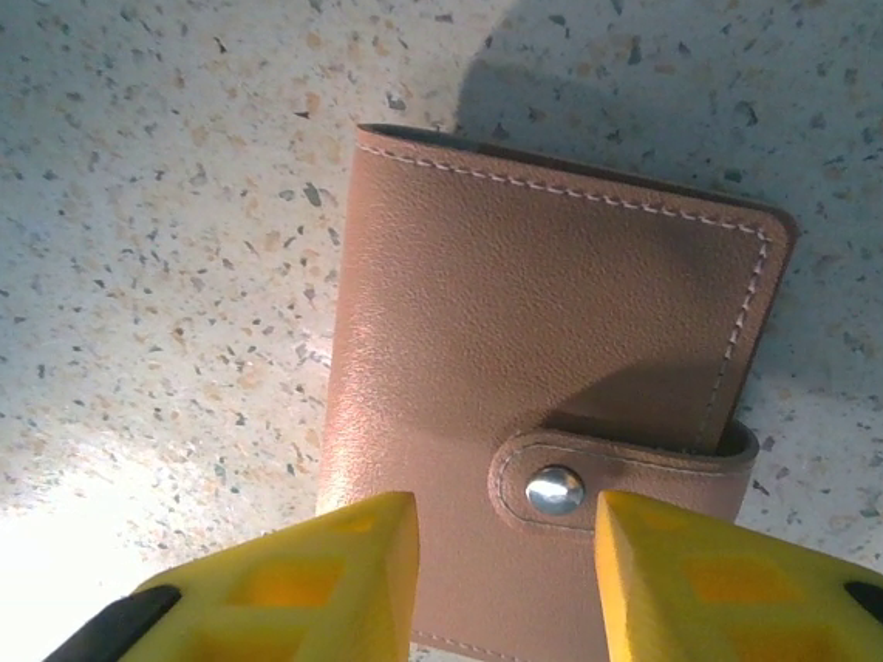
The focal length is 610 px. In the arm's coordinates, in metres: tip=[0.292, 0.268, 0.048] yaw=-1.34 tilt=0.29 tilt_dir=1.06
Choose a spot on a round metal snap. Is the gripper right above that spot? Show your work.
Round metal snap: at (554, 491)
Spot straight below the gripper: (522, 475)
Offset right in the image ≈ 0.006 m
Offset up in the image ≈ -0.001 m
Image right, in the arm's axes = (cos(yaw), sin(yaw)) = (cos(-1.34), sin(-1.34)) = (0.229, -0.973)
Image up, in the arm's axes = (-sin(yaw), cos(yaw)) = (0.973, 0.229)
Move = offset right × image right + offset up × image up = 0.006 × (0.229, -0.973) + (-0.001) × (0.973, 0.229) = (0.000, -0.006) m
New position = tip + move = (0.292, 0.268) + (0.000, -0.006) = (0.292, 0.262) m
Length of the move = √(0.000² + (-0.006)²) = 0.006 m
Lined up (within 0.02 m)? 0.006 < 0.02, so yes
